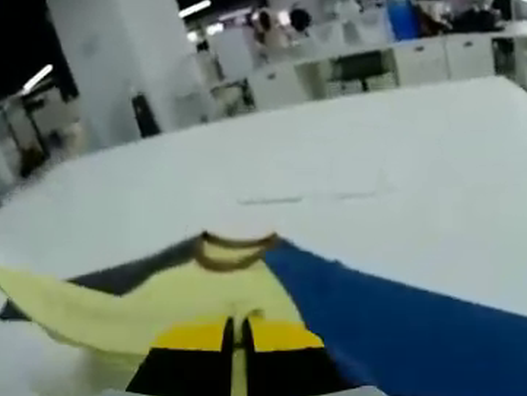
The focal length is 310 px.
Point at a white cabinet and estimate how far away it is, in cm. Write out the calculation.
Pixel: (282, 88)
Edge pixels: (252, 93), (302, 81)
Apparent span = √((302 − 252)² + (93 − 81)²) = 51 px
True span ≈ 41.6 cm
Depth = focal length × true span ÷ apparent span = 310 × 41.6 ÷ 51 = 252.9 cm
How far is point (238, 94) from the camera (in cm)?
357.3
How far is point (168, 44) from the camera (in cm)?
306.3
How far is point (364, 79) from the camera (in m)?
2.931
